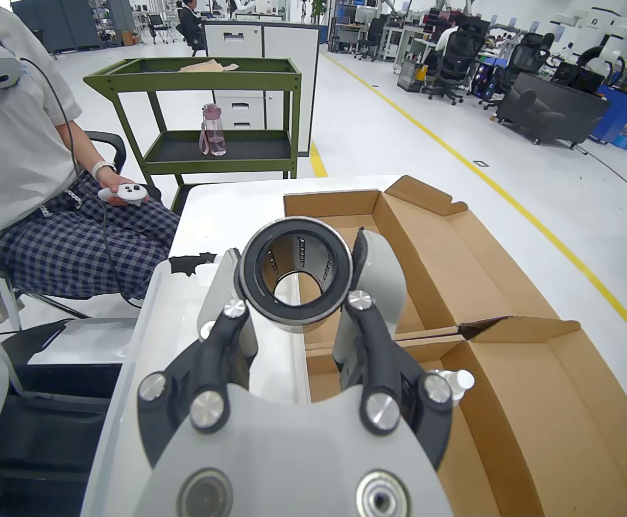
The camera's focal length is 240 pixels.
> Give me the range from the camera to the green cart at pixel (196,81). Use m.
0.748 meters
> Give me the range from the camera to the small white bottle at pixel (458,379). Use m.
0.193 meters
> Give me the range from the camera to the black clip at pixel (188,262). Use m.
0.335 meters
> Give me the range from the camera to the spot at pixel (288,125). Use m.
1.234 meters
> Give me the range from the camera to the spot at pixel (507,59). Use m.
3.033 meters
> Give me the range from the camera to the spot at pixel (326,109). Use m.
2.837 meters
